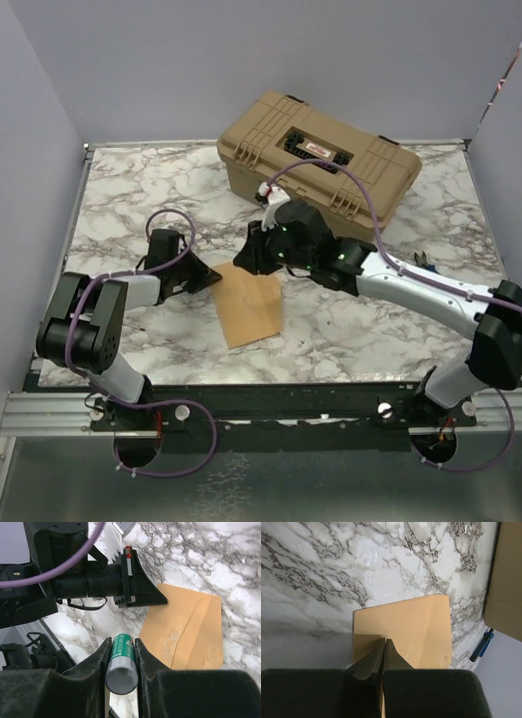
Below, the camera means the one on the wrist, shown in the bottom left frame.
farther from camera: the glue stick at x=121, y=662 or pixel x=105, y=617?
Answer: Farther: pixel x=105, y=617
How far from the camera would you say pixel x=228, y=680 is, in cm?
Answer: Pixel x=228, y=680 sits about 3.2 centimeters away.
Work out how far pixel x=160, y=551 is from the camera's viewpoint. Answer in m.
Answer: About 0.355 meters from the camera.
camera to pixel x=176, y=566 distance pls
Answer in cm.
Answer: About 33.5 centimeters from the camera.
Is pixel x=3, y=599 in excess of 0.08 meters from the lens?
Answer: yes
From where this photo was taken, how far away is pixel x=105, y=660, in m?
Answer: It's roughly 0.099 meters from the lens.
